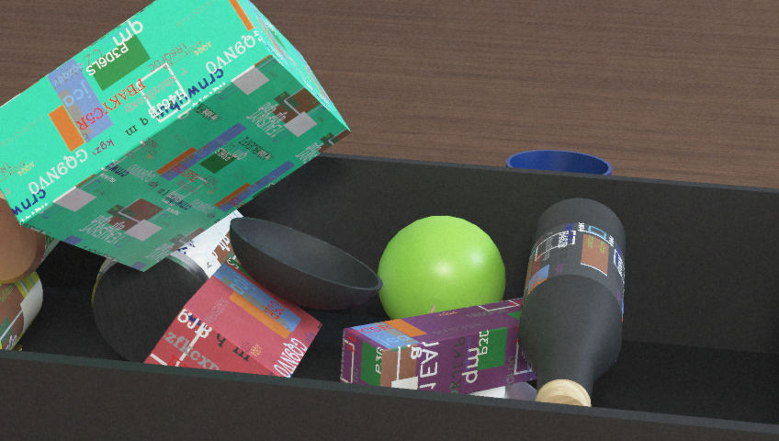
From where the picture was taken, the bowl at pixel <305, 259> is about 108.5 cm away.
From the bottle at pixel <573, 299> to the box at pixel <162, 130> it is 25.4 cm.
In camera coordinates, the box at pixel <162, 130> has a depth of 89.7 cm.
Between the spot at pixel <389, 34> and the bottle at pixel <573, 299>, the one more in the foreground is the bottle at pixel <573, 299>.
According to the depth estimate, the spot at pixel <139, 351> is 112.2 cm from the camera.
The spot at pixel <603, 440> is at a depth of 81.5 cm.
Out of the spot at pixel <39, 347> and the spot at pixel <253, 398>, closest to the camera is the spot at pixel <253, 398>.
